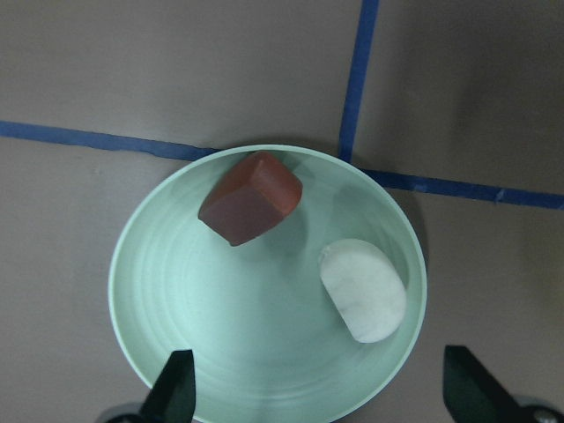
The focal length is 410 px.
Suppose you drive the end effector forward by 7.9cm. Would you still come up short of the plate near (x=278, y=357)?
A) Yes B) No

A)

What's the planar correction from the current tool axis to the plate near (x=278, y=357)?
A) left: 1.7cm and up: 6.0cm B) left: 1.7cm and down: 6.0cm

B)

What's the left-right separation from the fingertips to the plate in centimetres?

Left: 1.7cm.

